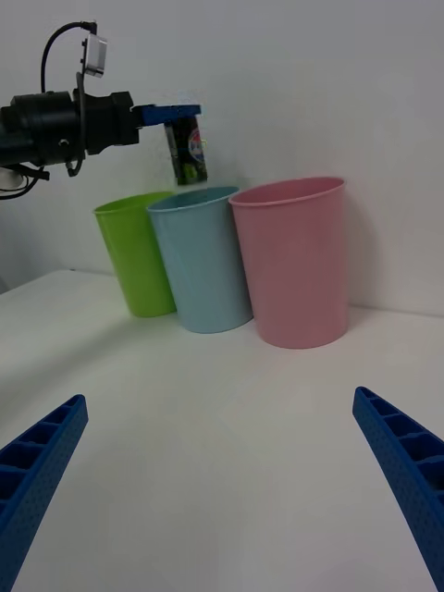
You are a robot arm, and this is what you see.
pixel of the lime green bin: [139, 252]
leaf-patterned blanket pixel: Not in this picture
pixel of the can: [186, 154]
